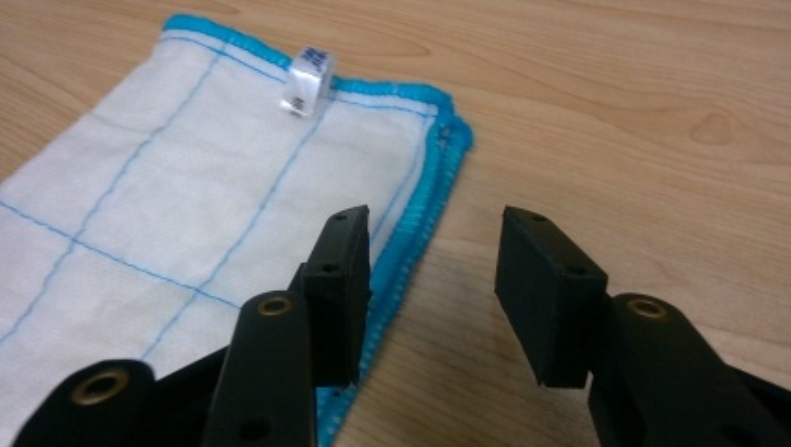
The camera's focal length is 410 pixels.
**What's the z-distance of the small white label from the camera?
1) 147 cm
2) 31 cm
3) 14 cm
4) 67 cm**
3

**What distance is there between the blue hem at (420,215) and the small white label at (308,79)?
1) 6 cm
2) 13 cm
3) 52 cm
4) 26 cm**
1

